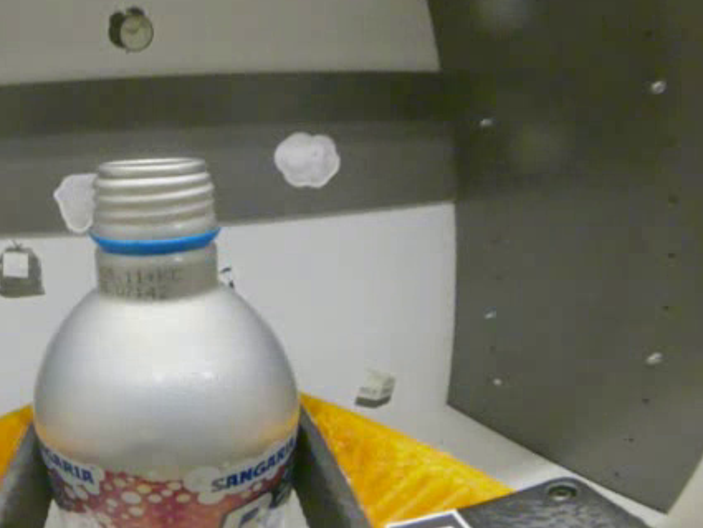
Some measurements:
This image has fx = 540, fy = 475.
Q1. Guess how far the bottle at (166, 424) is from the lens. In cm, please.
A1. I'd estimate 9.6 centimeters.

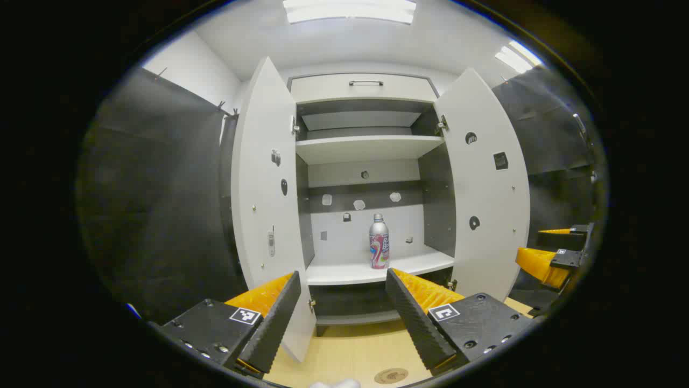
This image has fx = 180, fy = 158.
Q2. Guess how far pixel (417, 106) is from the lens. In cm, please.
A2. I'd estimate 48.1 centimeters.

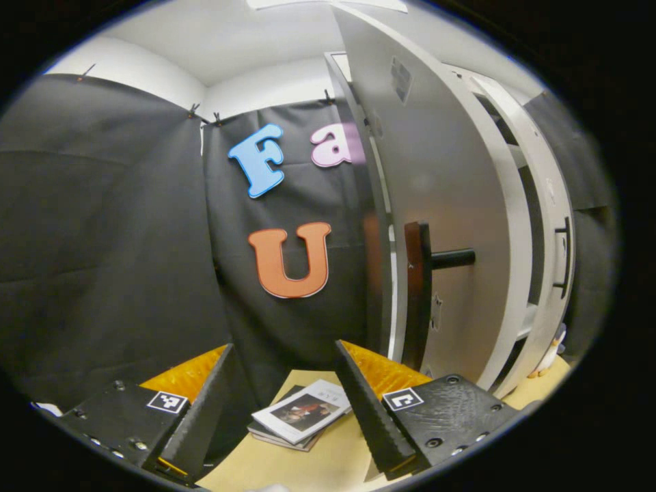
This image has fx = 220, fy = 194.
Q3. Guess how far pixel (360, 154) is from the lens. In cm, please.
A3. I'd estimate 34.9 centimeters.

